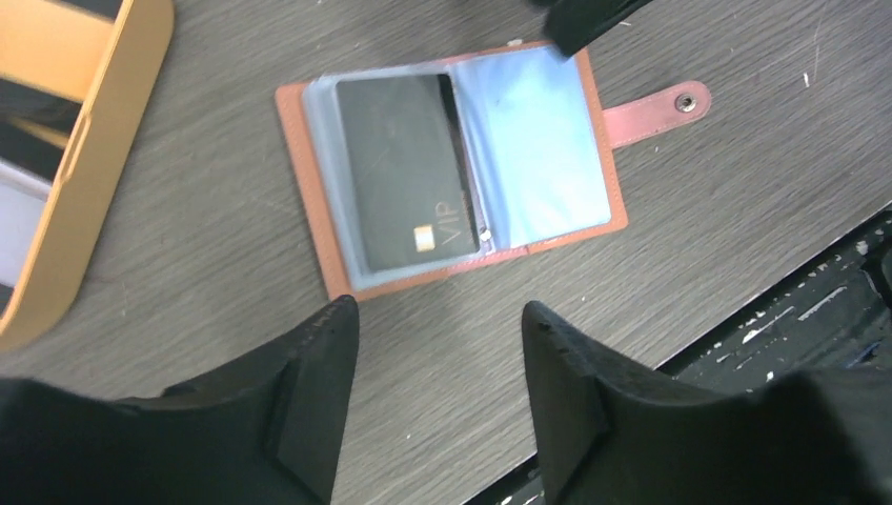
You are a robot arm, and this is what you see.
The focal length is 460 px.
| the wallet at pixel (x=450, y=149) horizontal offset from tool tip | 5 millimeters to the right |
| the wallet at pixel (x=450, y=149) forward distance from tips along the gripper's axis | 91 millimeters |
